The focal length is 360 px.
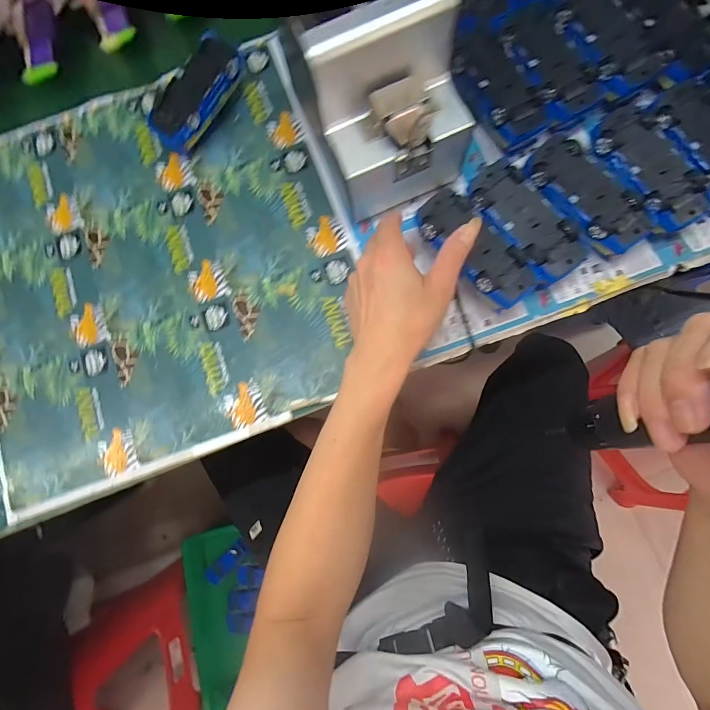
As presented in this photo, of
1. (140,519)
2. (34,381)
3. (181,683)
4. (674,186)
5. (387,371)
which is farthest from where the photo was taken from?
(140,519)

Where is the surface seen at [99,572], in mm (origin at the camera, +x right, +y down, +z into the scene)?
(-685, 584, 964)

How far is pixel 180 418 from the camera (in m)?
0.374

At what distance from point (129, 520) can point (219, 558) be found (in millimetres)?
284

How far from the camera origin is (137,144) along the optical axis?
0.431 meters

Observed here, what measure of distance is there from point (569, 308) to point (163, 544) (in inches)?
48.79

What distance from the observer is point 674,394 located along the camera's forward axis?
16.8cm

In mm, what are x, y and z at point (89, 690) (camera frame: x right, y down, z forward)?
(-469, 592, 633)

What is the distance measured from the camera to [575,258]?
0.335m

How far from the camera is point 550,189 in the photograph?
34.4 centimetres

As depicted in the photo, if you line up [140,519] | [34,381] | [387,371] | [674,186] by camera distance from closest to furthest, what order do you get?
[387,371], [674,186], [34,381], [140,519]

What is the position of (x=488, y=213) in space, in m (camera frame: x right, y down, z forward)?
(0.129, -0.137, 0.347)

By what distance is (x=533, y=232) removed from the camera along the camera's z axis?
0.339 metres

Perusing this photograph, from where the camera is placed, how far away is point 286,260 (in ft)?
1.302

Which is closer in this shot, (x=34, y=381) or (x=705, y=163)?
(x=705, y=163)

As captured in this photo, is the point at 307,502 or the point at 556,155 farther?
the point at 556,155

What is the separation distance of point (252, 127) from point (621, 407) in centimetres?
46.2

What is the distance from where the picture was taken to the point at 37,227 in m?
0.423

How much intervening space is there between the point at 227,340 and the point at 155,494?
95.0 centimetres

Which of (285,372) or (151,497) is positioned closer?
(285,372)

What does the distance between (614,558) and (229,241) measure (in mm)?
631

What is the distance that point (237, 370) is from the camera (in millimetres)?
379

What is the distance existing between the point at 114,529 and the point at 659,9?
1441 millimetres
